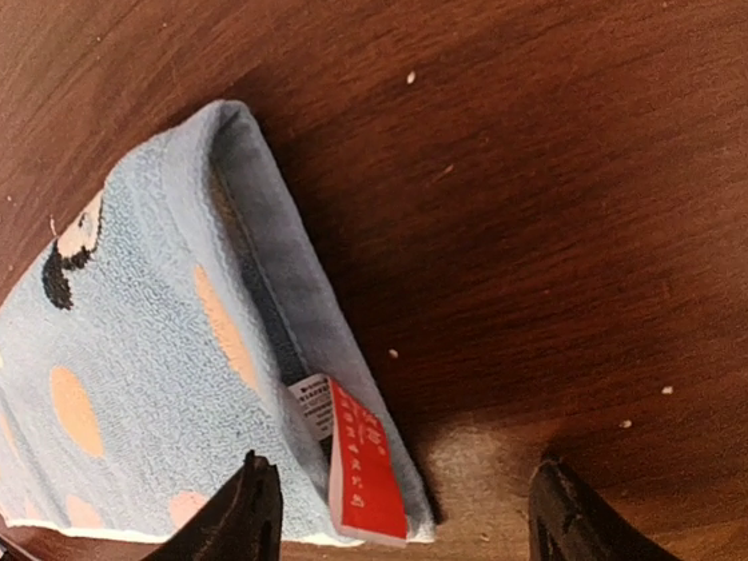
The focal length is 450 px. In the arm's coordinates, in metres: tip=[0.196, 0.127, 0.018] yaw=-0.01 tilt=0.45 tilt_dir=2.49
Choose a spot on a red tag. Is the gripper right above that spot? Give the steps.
Red tag: pixel (363, 461)
Spot straight below the gripper: (402, 480)
Gap right in the image ≈ -0.004 m
Gap up in the image ≈ 0.012 m
Image right, in the arm's axes = (cos(yaw), sin(yaw)) = (cos(-0.01), sin(-0.01)) = (1.000, -0.010)
Image up, in the arm's axes = (-sin(yaw), cos(yaw)) = (0.010, 1.000)
Move = gap right · image right + gap up · image up = -0.004 · (1.000, -0.010) + 0.012 · (0.010, 1.000) = (-0.004, 0.012) m
Target = tip + move = (0.196, 0.127) + (-0.004, 0.012) = (0.192, 0.139) m
Distance to move = √((-0.004)² + 0.012²) = 0.013 m
Lined up (within 0.02 m)? 0.013 < 0.02, so yes
